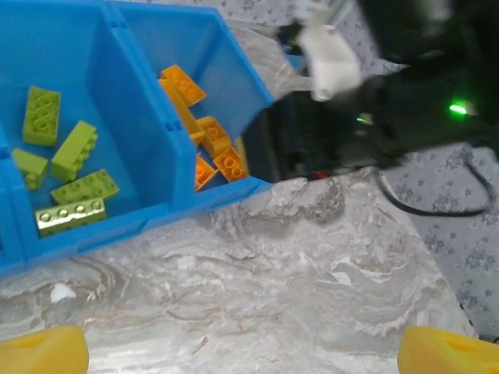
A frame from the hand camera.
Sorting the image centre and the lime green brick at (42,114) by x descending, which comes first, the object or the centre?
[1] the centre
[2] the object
[1] the centre
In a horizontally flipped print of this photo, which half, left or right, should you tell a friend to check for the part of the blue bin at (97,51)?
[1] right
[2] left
[1] right
